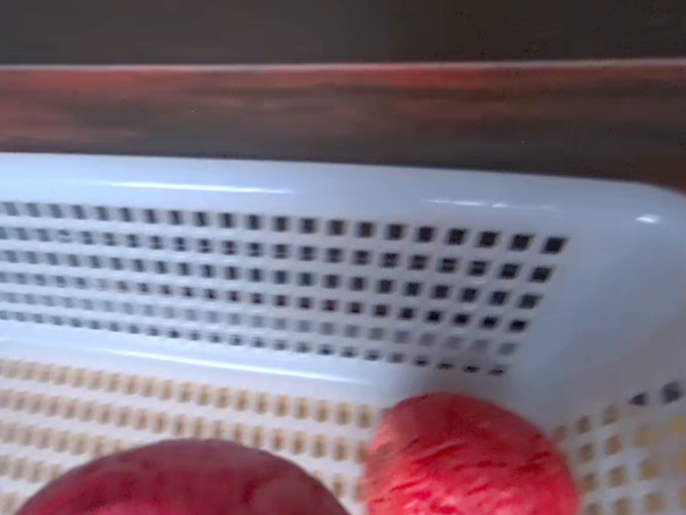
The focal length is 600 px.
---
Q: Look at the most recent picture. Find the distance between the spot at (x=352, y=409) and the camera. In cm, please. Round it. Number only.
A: 29
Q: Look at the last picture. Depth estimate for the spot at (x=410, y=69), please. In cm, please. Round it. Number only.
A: 19
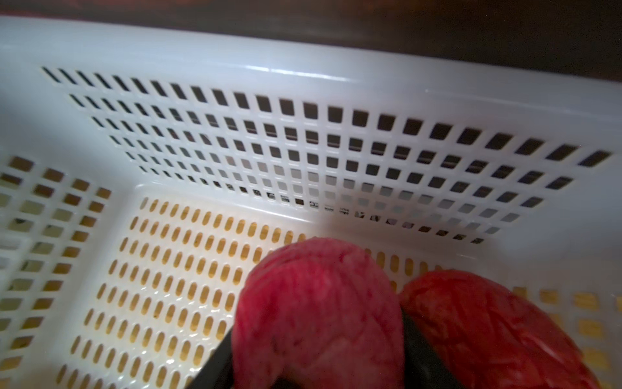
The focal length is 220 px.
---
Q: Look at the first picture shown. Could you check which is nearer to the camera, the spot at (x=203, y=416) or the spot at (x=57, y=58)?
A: spot at (x=57, y=58)
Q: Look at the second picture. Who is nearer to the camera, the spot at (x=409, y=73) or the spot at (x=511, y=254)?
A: spot at (x=409, y=73)
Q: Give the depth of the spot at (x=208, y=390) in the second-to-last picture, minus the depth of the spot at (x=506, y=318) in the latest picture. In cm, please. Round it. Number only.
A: 21
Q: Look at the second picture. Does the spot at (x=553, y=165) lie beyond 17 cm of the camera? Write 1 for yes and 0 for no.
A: 0
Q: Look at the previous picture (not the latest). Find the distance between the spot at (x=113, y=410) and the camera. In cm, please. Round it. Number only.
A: 28
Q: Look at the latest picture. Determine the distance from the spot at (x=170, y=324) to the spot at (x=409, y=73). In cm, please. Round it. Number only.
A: 19
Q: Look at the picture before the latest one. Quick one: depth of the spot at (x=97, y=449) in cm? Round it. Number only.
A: 27
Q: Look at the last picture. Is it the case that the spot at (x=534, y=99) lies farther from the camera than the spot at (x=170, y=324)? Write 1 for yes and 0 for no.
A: 0
